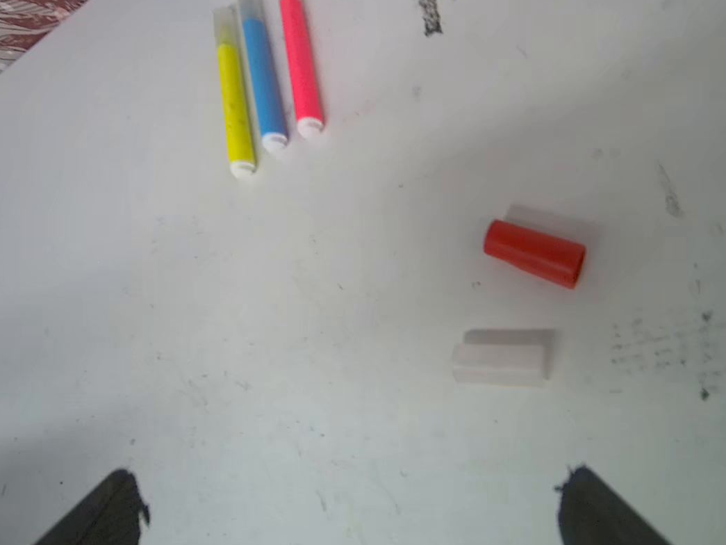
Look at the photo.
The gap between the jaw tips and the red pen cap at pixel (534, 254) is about thirteen centimetres.
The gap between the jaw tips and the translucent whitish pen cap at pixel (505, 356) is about twelve centimetres.
